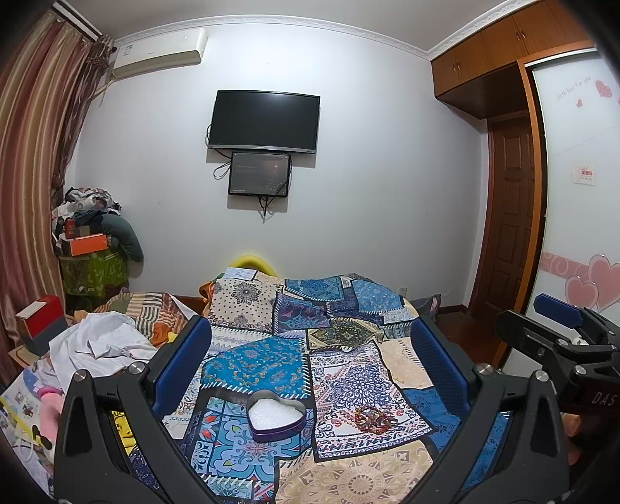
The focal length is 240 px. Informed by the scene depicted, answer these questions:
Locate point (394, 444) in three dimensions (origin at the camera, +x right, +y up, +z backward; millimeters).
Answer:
(115, -265, -230)

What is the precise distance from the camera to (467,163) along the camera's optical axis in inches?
71.22

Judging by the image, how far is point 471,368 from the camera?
0.065m

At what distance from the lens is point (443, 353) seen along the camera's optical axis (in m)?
0.078

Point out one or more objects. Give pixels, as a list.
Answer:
- bed [349,477]

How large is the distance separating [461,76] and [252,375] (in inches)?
87.81

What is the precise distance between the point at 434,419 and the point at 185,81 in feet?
7.138

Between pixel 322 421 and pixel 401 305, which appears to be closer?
pixel 322 421

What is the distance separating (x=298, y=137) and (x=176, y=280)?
135.5 cm

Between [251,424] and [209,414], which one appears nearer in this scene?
[251,424]

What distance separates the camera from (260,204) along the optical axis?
5.223ft

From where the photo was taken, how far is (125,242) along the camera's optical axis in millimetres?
1290

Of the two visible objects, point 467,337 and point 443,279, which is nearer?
point 467,337

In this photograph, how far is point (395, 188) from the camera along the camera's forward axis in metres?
1.734

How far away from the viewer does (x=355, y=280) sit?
1073mm

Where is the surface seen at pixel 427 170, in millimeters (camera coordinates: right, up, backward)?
(974, 665, -1749)

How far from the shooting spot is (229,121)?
1.369 metres

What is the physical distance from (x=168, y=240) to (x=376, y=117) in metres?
1.823
